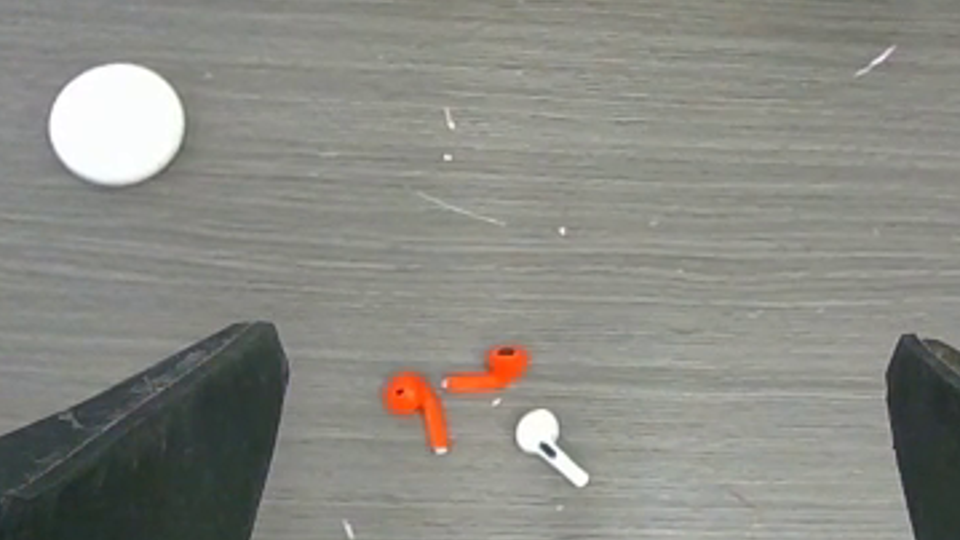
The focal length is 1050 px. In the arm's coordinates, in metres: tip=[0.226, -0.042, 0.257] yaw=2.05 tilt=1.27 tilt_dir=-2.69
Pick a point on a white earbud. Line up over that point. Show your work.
White earbud: pixel (538, 429)
Going straight down, the gripper lands at: (531, 534)
Offset right in the picture ≈ 0.001 m
Offset up in the picture ≈ 0.037 m
Picture right, in the arm's axes = (cos(yaw), sin(yaw)) = (cos(2.05), sin(2.05)) = (-0.461, 0.887)
Picture up, in the arm's axes = (-sin(yaw), cos(yaw)) = (-0.887, -0.461)
Move = offset right × picture right + offset up × picture up = 0.001 × (-0.461, 0.887) + 0.037 × (-0.887, -0.461) = (-0.033, -0.016) m
New position = tip + move = (0.226, -0.042) + (-0.033, -0.016) = (0.193, -0.058) m
Distance to move = √((-0.033)² + (-0.016)²) = 0.037 m
Lined up before the move (within 0.02 m)? 0.037 ≥ 0.02, so no
